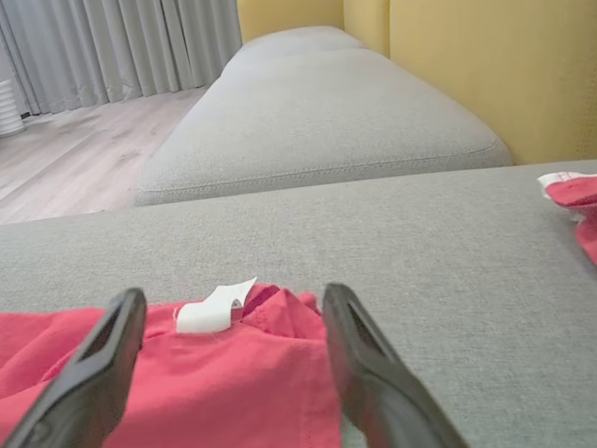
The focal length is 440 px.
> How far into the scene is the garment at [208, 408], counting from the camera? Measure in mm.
168 mm
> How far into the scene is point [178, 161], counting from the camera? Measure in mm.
659 mm
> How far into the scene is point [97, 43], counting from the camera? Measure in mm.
3459 mm
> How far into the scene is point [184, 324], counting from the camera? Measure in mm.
190 mm
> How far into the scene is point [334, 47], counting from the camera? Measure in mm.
1609 mm
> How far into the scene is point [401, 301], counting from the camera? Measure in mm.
252 mm
